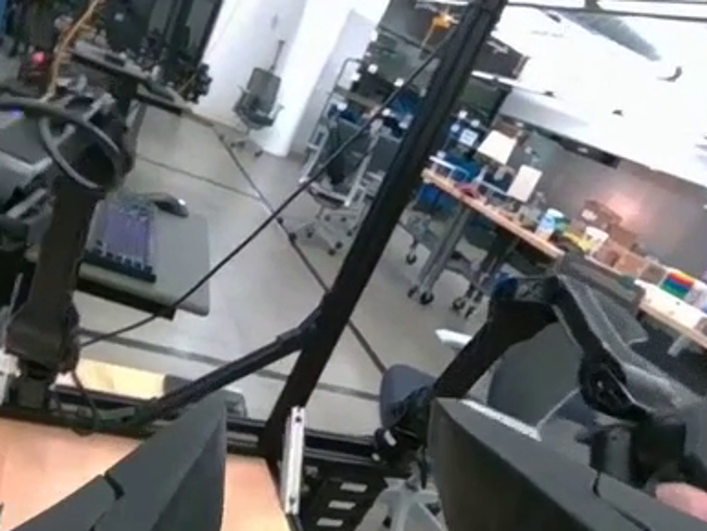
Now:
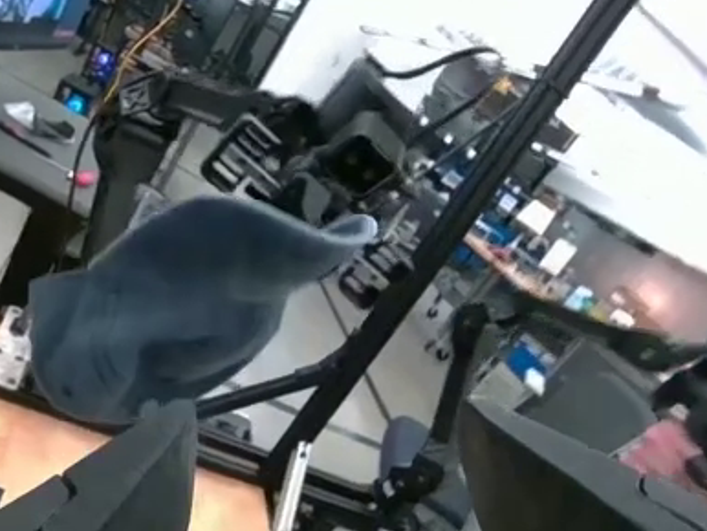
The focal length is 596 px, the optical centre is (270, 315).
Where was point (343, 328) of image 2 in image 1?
[323, 286]
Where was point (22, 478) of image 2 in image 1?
[24, 491]
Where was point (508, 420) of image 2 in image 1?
on the gripper
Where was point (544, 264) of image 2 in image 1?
[513, 192]
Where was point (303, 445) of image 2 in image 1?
[296, 410]
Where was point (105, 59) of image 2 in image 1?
[40, 57]
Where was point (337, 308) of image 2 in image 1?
[315, 267]
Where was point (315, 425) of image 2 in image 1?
[306, 388]
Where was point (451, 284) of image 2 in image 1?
[424, 227]
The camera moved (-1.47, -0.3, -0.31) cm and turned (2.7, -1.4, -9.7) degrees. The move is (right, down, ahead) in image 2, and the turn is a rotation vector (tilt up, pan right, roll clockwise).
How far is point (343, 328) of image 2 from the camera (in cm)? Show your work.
In image 1: (323, 286)
Lens distortion: small
With the camera's turn undone = (323, 286) rotated by (-2.7, 1.4, 9.7) degrees = (339, 325)
Shift in x = 339 - 343 = -4 px, too small to triangulate
Estimated depth ~ 450.8 cm
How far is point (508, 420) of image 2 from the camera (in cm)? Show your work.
In image 1: it moves with the camera, so can't triangulate
Estimated depth ~ 9.3 cm
